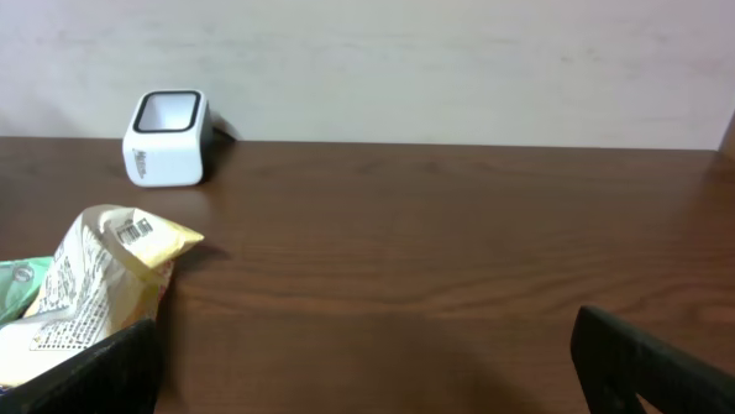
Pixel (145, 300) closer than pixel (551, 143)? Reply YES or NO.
YES
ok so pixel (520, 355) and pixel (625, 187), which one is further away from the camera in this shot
pixel (625, 187)
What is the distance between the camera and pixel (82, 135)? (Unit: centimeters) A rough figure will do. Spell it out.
sixty-one centimetres
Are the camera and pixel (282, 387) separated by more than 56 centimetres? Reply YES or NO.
NO
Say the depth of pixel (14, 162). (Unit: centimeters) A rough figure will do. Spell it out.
fifty-three centimetres
